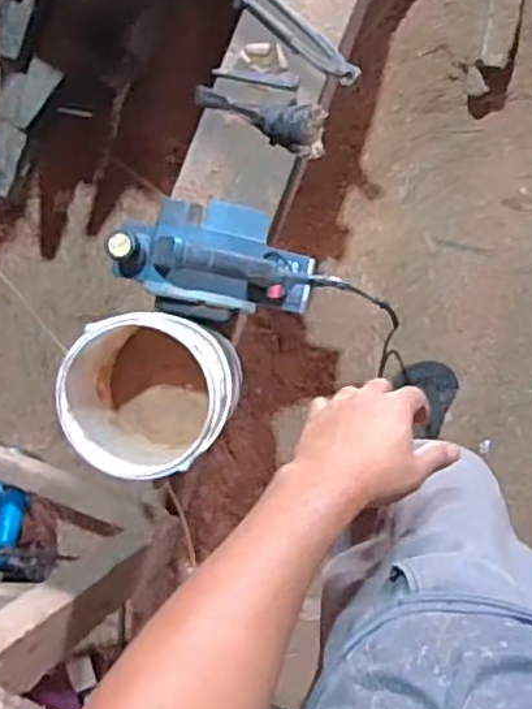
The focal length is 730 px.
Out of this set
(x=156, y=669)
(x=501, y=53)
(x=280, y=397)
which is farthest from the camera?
(x=280, y=397)

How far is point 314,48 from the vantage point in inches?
38.84

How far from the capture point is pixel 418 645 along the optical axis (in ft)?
1.493

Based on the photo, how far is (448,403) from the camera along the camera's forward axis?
127.1cm

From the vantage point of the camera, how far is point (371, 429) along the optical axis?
53.7cm

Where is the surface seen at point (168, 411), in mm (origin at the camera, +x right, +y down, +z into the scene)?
(-125, 75, 995)

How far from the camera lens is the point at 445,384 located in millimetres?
1279

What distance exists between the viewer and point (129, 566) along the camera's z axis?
1058mm

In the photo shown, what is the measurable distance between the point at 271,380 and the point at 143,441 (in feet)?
1.286

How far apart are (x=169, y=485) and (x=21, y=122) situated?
645mm

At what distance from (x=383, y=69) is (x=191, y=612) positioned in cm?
105.6

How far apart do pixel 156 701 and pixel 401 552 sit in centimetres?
26.6

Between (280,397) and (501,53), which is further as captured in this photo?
(280,397)

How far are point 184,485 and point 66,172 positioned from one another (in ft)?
1.990

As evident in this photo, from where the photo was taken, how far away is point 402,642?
0.465 m

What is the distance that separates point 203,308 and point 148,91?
57.3cm

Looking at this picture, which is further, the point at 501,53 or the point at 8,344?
the point at 8,344

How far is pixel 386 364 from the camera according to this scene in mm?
1298

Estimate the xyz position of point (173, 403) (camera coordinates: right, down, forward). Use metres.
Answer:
(-0.119, 0.065, 0.994)

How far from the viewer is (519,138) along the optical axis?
124.5cm

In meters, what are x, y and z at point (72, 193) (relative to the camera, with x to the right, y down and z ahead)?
(-0.348, -0.297, 1.368)

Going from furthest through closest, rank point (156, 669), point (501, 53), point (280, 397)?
point (280, 397)
point (501, 53)
point (156, 669)
